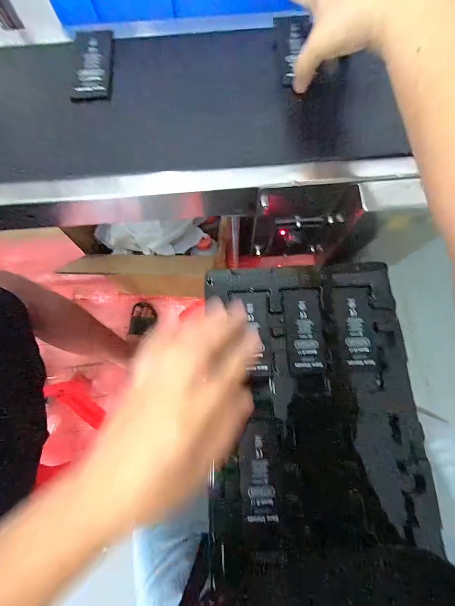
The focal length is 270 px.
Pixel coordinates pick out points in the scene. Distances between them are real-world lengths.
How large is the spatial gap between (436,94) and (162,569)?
0.576 m

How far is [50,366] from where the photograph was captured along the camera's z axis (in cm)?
65.2

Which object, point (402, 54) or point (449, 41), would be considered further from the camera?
point (402, 54)

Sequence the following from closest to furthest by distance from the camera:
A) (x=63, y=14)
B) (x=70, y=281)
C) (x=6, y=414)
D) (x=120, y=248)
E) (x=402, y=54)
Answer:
(x=402, y=54), (x=63, y=14), (x=6, y=414), (x=120, y=248), (x=70, y=281)

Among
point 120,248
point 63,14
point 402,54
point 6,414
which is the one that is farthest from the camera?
point 120,248

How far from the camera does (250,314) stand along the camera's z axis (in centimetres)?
32.5

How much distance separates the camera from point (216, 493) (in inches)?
10.93

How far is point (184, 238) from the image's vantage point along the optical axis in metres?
0.734

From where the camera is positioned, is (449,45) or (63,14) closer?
(449,45)

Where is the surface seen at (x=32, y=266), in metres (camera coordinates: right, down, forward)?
(-0.802, -0.150, 1.112)

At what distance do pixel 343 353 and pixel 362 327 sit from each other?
0.040 meters

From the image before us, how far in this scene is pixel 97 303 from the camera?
0.978m

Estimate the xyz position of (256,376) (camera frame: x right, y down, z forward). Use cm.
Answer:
(3.3, 8.4, 30.7)

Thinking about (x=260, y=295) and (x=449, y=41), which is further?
(x=260, y=295)

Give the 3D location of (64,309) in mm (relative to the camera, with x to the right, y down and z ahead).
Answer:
(-399, 16, 662)

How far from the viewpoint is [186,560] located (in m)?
0.368

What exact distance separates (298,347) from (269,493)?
15.4cm

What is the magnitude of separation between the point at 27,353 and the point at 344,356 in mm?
651

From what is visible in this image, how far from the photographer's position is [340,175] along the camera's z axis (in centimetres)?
35.8

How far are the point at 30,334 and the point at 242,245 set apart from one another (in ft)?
1.713

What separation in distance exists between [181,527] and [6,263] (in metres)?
1.135

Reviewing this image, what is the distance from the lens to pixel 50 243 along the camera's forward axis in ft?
3.731

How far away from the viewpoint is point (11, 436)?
22.81 inches
